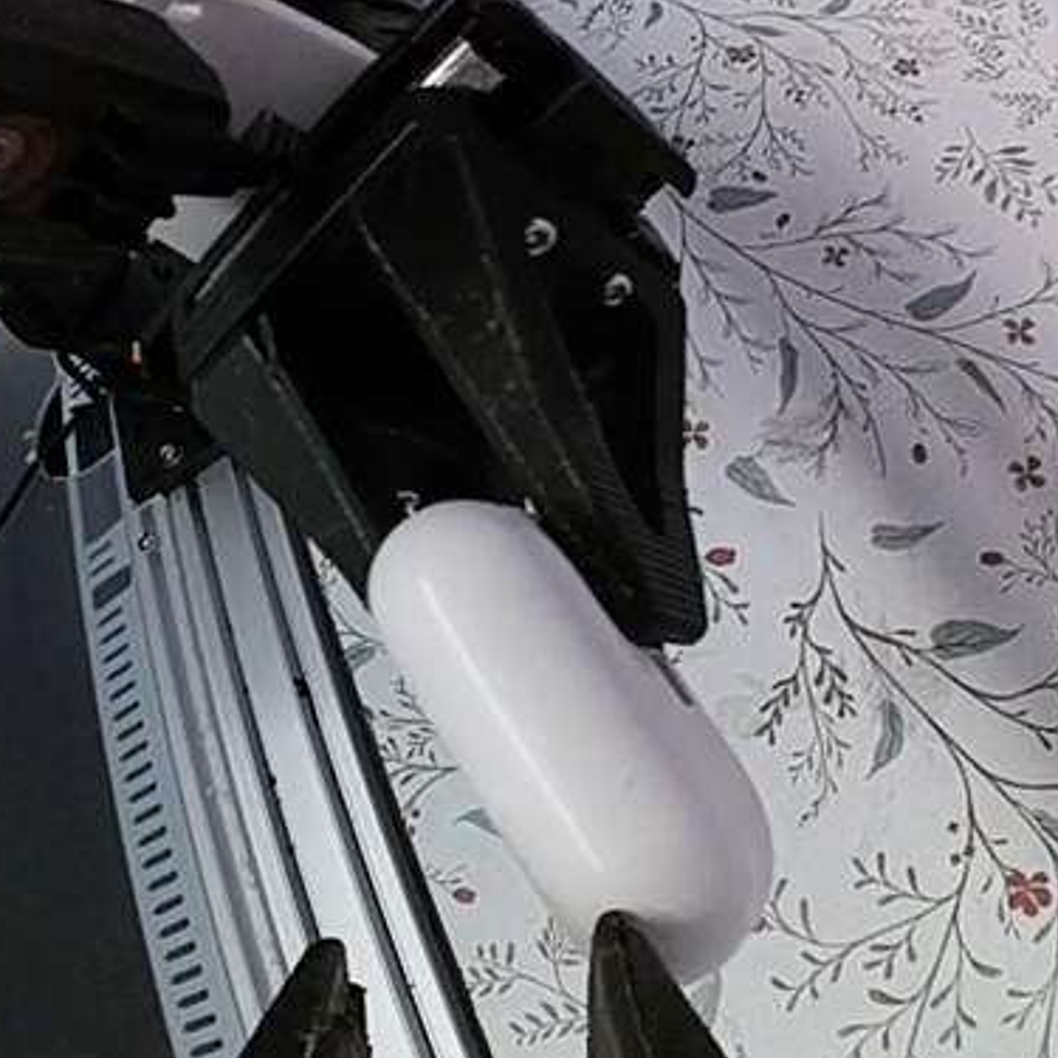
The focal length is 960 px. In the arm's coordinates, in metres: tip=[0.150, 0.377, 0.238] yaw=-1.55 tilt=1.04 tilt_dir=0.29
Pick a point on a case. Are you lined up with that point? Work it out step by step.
Case: pixel (557, 729)
Where the gripper would land, going straight down: (773, 974)
Error right in the picture ~ 0.012 m, after correcting for the viewing angle (in raw pixels, the point is left of the landing spot)
Error up in the picture ~ 0.026 m
Picture right, in the arm's axes = (cos(yaw), sin(yaw)) = (cos(-1.55), sin(-1.55)) = (0.021, -1.000)
Picture up, in the arm's axes = (-sin(yaw), cos(yaw)) = (1.000, 0.021)
Move = error right * picture right + error up * picture up = 0.012 * (0.021, -1.000) + 0.026 * (1.000, 0.021) = (0.026, -0.011) m
New position = tip + move = (0.150, 0.377) + (0.026, -0.011) = (0.176, 0.366) m
Distance to move = sqrt(0.026**2 + (-0.011)**2) = 0.028 m
Lined up (within 0.02 m)? 0.028 >= 0.02, so no
